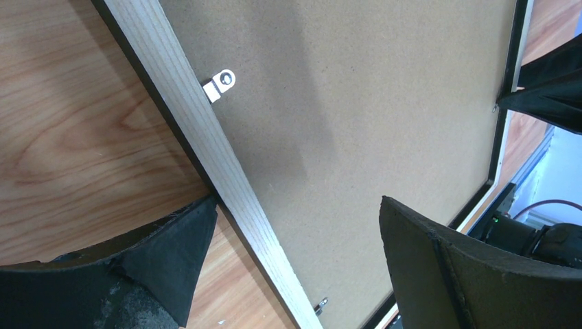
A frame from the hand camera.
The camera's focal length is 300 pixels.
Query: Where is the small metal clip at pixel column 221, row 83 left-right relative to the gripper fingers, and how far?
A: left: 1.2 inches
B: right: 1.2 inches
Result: A
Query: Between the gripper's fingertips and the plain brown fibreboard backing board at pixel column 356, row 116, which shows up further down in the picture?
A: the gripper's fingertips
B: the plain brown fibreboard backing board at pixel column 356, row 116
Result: A
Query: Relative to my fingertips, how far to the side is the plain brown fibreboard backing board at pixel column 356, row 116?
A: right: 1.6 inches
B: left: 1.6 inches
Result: A
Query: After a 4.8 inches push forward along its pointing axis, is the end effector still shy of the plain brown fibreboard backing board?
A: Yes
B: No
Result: B
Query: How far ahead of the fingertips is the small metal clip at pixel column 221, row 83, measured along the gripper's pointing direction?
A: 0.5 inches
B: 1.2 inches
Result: B
